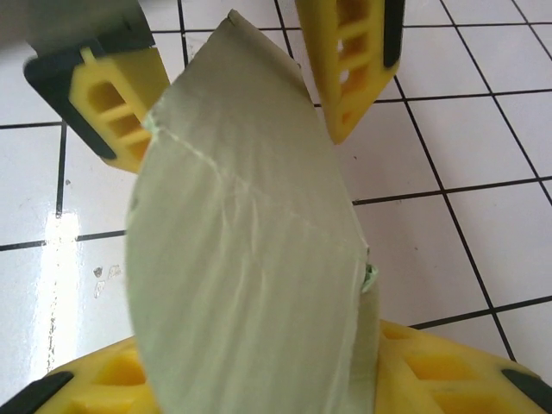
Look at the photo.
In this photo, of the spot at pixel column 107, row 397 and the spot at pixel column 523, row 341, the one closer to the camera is the spot at pixel column 107, row 397.
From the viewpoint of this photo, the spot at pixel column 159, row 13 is 12.9 inches away.
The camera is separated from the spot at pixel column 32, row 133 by 10.3 inches.
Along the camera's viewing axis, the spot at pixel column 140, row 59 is 4.8 inches out.
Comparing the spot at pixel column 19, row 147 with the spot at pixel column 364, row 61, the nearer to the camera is the spot at pixel column 364, row 61.
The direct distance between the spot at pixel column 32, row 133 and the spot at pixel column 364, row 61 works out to 10.4 inches.
